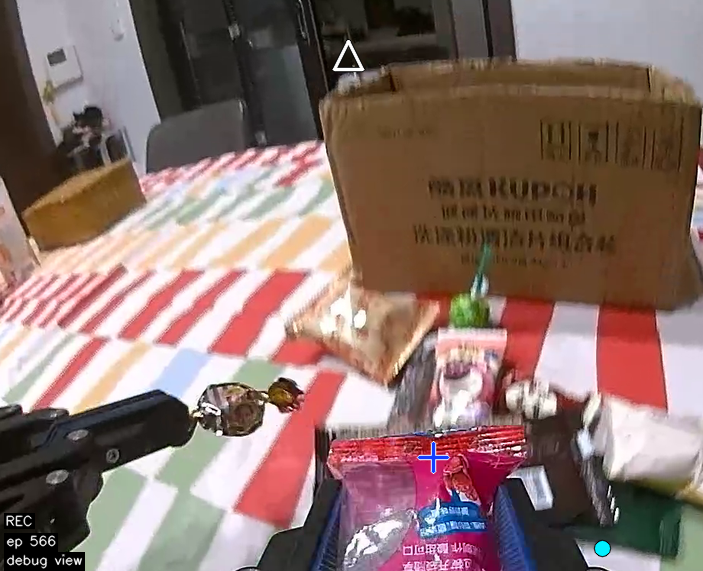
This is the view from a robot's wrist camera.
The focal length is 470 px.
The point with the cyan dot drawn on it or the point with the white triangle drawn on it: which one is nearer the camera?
Looking at the point with the cyan dot drawn on it and the point with the white triangle drawn on it, the camera sits closer to the point with the cyan dot drawn on it.
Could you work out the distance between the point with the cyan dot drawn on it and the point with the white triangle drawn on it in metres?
The actual distance between the point with the cyan dot drawn on it and the point with the white triangle drawn on it is close to 3.841 meters.
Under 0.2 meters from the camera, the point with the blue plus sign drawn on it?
Yes
